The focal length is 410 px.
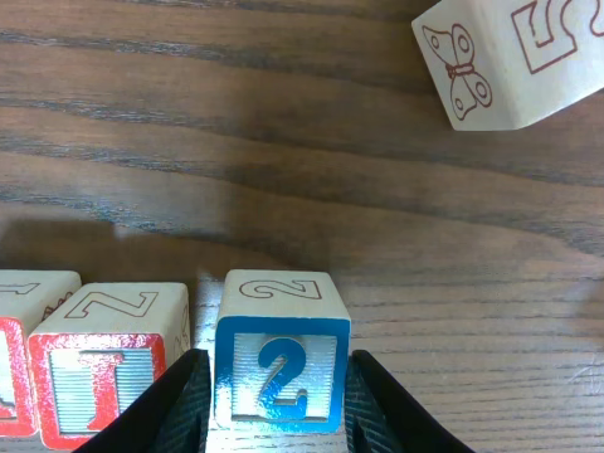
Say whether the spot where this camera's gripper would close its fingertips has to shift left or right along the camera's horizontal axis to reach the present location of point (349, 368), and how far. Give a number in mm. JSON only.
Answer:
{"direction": "right", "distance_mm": 18}

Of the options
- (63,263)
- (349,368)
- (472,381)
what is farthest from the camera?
(472,381)

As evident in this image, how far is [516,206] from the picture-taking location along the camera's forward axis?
121mm

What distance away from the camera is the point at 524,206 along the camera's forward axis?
0.121m

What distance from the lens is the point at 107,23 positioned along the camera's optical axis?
0.321 feet

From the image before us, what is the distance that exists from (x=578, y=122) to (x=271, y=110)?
85mm

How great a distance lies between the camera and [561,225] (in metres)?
0.124

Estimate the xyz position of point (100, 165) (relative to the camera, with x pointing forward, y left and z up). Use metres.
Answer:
(0.105, 0.054, 0.016)

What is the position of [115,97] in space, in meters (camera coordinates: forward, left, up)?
(0.102, 0.048, 0.033)

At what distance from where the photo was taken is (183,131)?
10.6 centimetres

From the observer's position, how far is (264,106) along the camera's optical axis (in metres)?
0.107

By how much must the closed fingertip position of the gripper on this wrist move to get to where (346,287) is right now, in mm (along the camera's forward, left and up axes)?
(26, -20, 16)

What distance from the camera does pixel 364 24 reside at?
0.105 metres

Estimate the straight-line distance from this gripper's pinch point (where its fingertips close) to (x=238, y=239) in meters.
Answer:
0.037

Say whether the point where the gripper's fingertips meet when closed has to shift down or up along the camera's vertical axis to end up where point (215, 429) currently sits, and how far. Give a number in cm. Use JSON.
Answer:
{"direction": "down", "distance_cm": 3.0}

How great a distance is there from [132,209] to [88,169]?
0.051 feet

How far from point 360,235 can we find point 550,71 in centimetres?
5.8

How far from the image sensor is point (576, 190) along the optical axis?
4.79 inches

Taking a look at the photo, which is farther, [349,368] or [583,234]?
[583,234]

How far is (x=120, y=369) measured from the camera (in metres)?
0.087

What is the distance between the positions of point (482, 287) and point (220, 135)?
8.8 centimetres

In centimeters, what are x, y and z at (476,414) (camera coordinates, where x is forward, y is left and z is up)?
(13.6, -5.6, -6.1)

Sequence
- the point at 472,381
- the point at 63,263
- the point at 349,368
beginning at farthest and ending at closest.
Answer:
1. the point at 472,381
2. the point at 63,263
3. the point at 349,368

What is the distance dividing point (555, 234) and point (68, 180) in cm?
13.9

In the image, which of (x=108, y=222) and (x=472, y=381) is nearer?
(x=108, y=222)

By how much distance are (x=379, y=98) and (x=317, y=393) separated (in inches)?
2.97
